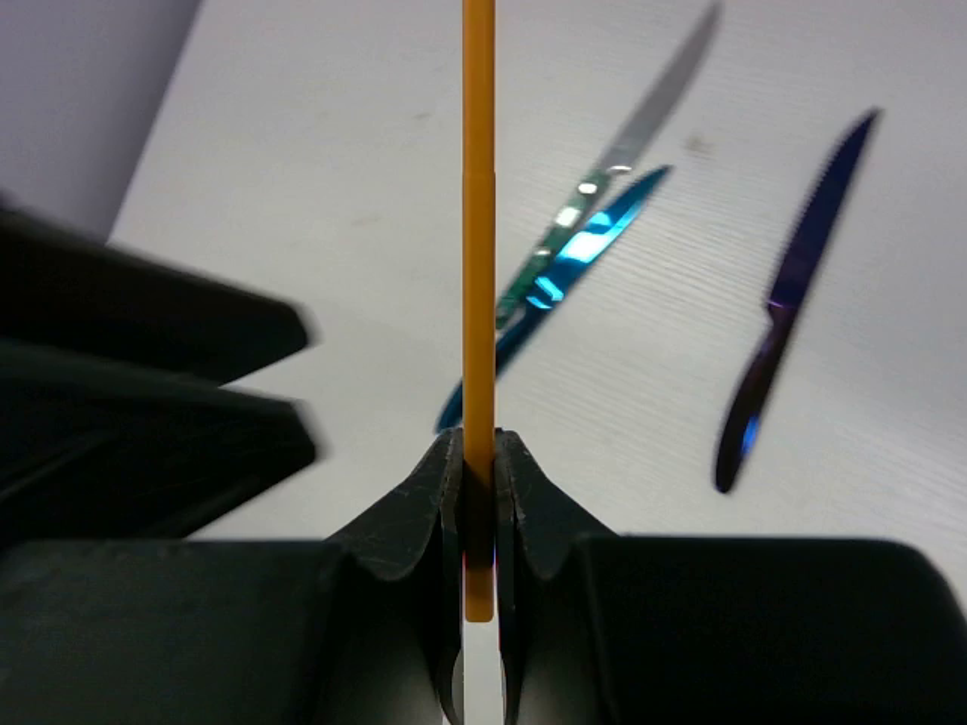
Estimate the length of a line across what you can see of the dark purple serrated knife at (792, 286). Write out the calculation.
Real size ≈ 20.2 cm
Endpoints: (716, 486), (853, 127)
Size in pixels = sqrt((853 - 716)^2 + (486 - 127)^2) = 384 px
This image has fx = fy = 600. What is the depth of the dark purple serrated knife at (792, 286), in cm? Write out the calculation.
Distance from the camera = focal length * real size / size in pixels = 600 * 20.2 / 384 = 31.6 cm
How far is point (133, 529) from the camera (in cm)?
10.3
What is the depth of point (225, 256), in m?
0.485
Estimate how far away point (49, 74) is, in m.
0.498
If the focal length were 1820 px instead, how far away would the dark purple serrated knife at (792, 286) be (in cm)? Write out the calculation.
Distance from the camera = focal length * real size / size in pixels = 1820 * 20.2 / 384 = 95.7 cm
